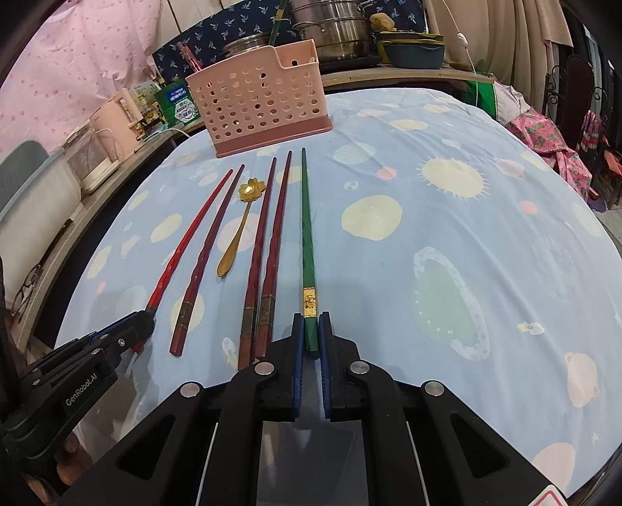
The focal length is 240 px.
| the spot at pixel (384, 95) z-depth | 16 in |
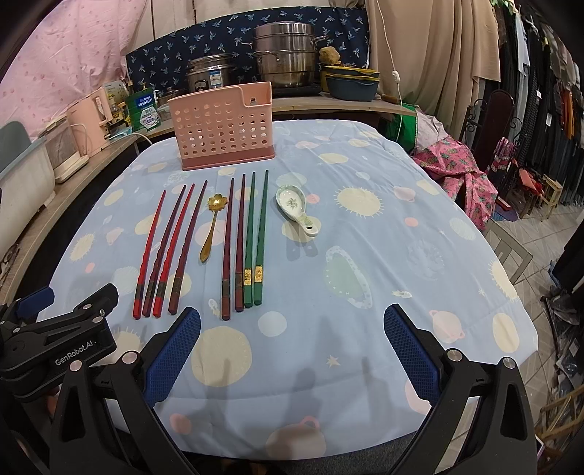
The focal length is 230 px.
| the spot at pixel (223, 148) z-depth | 15 in |
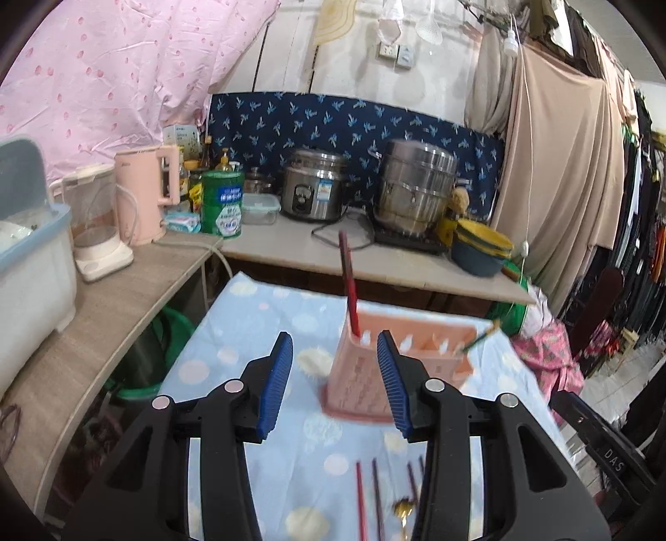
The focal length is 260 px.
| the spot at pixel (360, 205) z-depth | 47 in |
